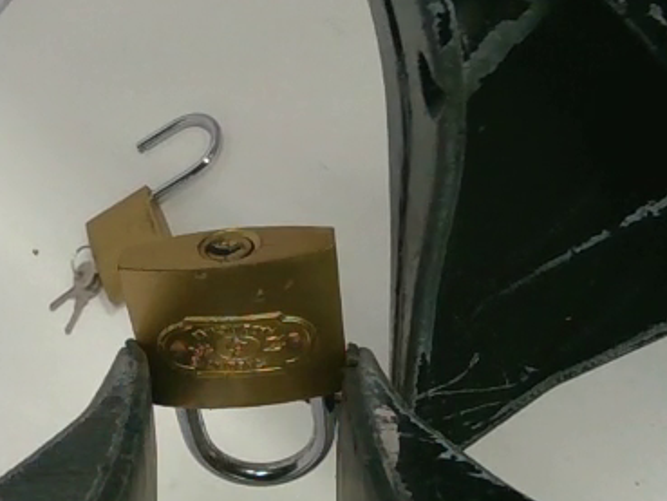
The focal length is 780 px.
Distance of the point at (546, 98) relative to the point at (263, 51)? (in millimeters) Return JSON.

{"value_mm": 456}

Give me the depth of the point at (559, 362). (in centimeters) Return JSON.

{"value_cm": 14.2}

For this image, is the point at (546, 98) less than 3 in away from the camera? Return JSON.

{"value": false}

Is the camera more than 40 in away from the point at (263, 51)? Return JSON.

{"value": false}

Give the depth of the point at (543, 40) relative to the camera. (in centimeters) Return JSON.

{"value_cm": 10.4}

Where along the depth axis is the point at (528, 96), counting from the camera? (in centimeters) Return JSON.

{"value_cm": 10.9}

